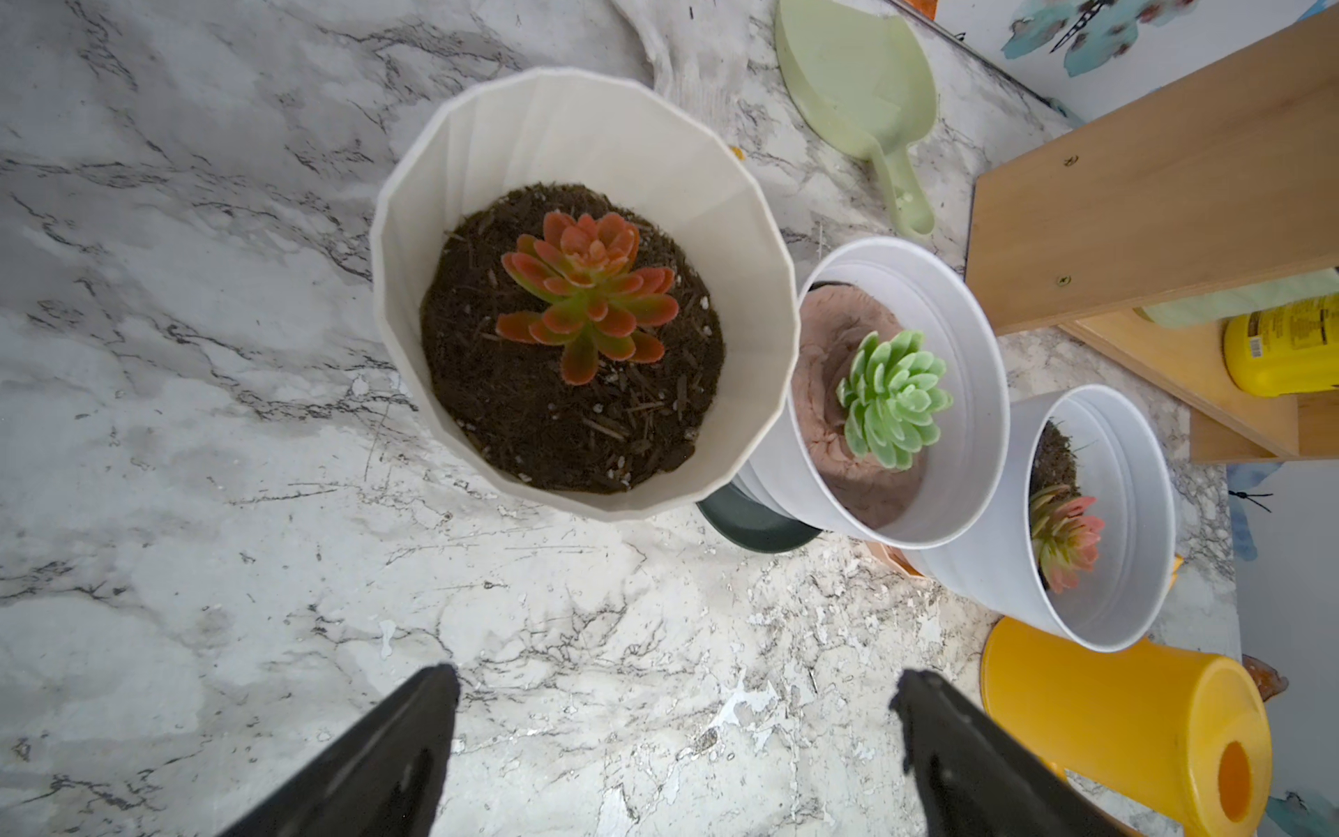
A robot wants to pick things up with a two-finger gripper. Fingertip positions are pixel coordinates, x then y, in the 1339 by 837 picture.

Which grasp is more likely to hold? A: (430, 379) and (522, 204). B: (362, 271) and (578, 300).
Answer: B

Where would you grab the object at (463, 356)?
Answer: [[462, 492], [555, 317]]

